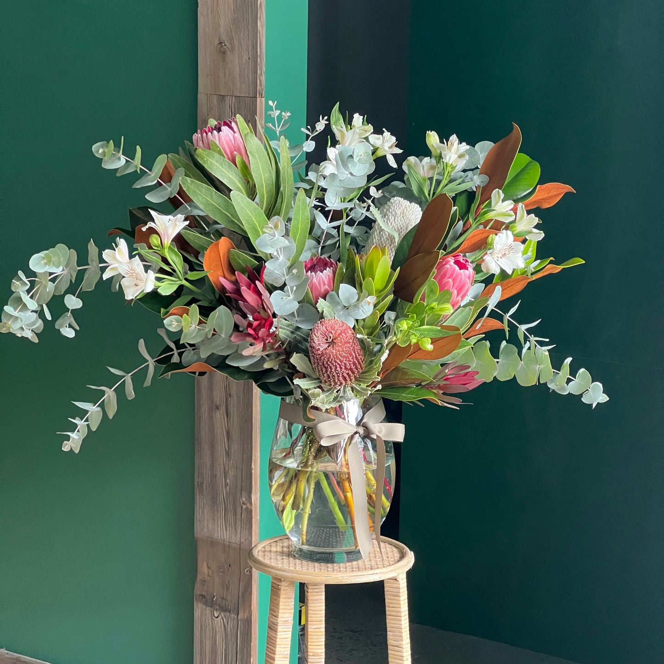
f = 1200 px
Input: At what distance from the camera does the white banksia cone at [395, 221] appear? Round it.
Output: 1.9 m
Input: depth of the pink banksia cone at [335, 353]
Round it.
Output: 1.8 m
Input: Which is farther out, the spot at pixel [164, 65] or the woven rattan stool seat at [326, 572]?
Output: the spot at pixel [164, 65]
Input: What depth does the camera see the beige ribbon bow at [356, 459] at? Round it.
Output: 1.9 m
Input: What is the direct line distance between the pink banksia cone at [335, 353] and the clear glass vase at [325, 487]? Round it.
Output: 0.3 m
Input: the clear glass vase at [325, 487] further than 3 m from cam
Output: no
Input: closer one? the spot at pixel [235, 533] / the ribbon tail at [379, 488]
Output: the ribbon tail at [379, 488]
